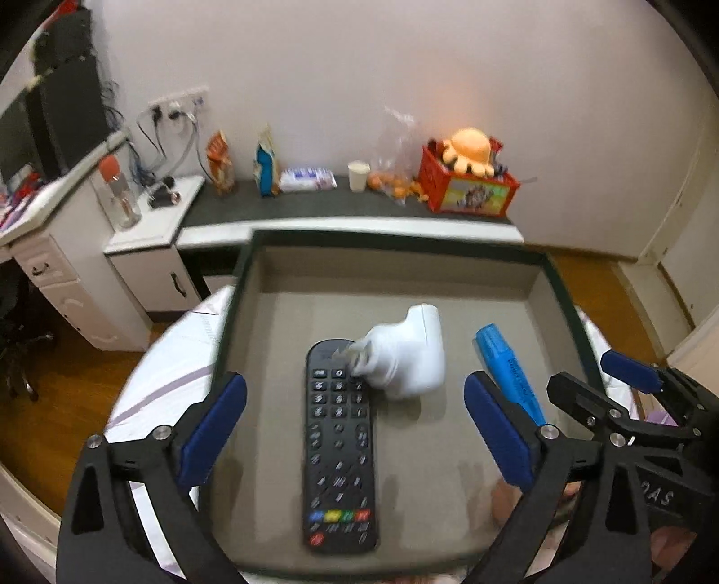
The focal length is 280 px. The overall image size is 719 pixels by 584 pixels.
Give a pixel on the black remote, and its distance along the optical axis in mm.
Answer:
[339, 445], 153 mm

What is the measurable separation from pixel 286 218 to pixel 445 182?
51.7 cm

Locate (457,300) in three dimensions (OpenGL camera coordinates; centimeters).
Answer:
(10.0, -0.5, -25.1)

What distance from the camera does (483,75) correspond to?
0.67 m

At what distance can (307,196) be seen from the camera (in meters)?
0.88

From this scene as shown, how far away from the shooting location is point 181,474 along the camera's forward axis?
0.178 ft

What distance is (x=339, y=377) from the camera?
0.18 meters

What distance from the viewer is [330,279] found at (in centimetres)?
24.3

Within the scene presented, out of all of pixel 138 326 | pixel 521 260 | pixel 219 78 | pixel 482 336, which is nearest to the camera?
pixel 482 336

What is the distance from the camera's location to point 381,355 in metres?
0.16

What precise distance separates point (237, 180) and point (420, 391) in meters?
1.03

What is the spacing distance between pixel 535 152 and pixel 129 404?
1.46 m

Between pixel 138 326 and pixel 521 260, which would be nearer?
pixel 521 260

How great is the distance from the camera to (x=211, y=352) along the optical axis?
0.20 metres

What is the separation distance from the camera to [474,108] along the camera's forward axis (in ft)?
2.56

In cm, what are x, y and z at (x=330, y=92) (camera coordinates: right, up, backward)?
(-7.1, 66.4, -72.8)

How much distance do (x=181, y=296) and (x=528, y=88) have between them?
155.6 centimetres

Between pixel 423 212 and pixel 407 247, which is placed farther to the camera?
pixel 423 212
